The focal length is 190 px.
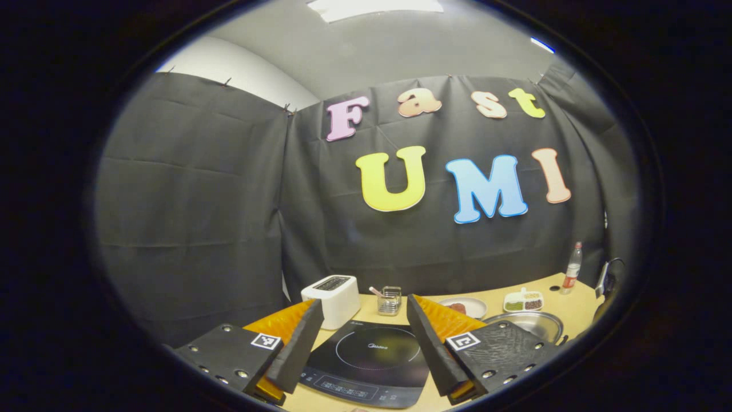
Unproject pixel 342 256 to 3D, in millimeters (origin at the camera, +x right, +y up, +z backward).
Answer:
(-122, -273, -911)

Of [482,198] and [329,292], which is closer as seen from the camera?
[329,292]

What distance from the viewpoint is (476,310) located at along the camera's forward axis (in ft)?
1.604

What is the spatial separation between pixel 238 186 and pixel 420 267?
107.1cm

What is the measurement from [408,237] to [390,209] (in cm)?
17.0

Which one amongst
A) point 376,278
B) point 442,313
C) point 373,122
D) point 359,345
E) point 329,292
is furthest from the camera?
point 373,122

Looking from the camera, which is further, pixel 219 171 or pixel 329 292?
pixel 219 171

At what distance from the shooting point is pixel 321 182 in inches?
39.43

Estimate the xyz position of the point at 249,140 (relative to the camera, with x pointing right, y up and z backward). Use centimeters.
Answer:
(-75.1, 51.1, -92.8)

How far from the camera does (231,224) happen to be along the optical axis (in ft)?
2.517

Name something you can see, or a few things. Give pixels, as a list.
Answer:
- cooktop (372, 357)

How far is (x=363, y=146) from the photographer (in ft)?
3.124

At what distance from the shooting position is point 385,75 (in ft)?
6.041

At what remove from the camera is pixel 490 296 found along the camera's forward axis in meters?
0.567

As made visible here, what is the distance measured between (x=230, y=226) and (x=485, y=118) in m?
1.523

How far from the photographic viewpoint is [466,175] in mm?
747

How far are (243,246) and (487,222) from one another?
1.216 metres

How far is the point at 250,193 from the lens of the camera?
0.902 m
